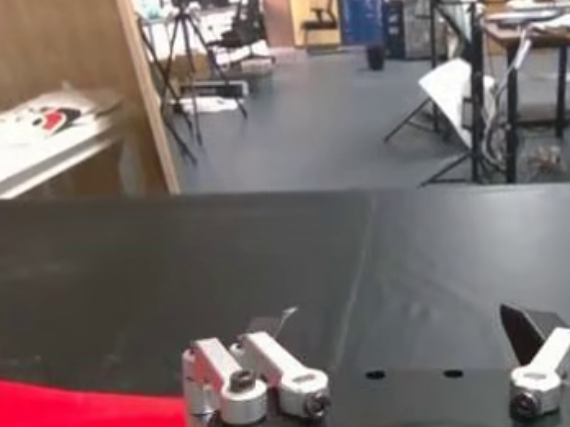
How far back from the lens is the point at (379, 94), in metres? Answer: Its depth is about 4.736 metres.
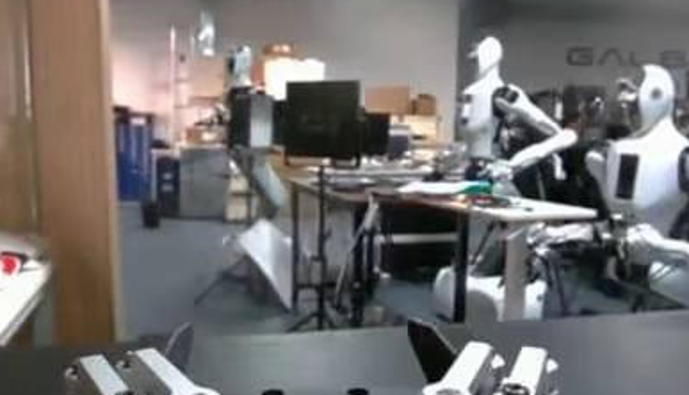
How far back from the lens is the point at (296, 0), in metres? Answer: Its depth is about 6.983 metres.
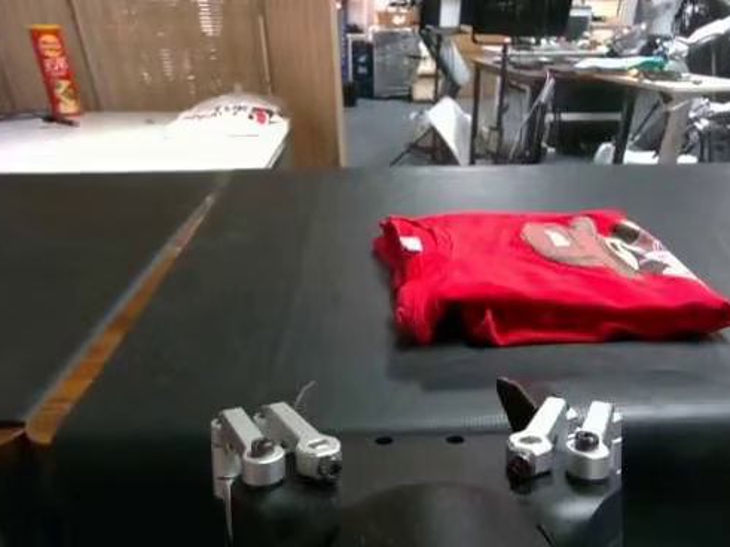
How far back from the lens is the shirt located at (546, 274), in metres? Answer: Its depth is about 0.394 metres.
